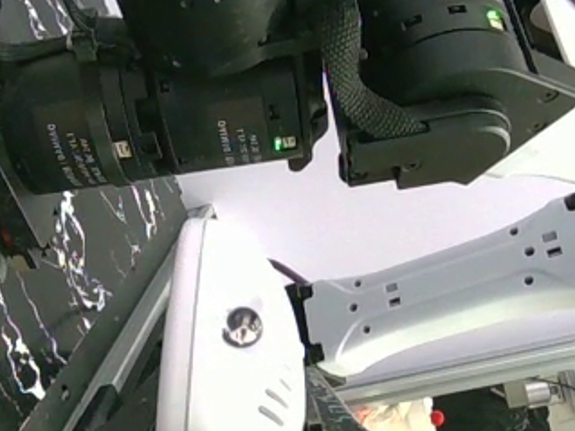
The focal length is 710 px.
In terms of distance to the camera, between the spot at (200, 273) and the spot at (446, 22) the larger belongs to the spot at (446, 22).
Comparing how far the spot at (557, 404) and the spot at (219, 282) are from the camera, the farther is the spot at (557, 404).
Of the two, the spot at (182, 27) and the spot at (341, 220), the one nearest the camera is the spot at (182, 27).
A straight line from the spot at (219, 282) to the spot at (557, 404) would be 1112 mm long.
The camera is separated from the spot at (350, 219) by 841 mm.
A straight line from the spot at (182, 27) to the spot at (200, 273) would be 124 mm long.
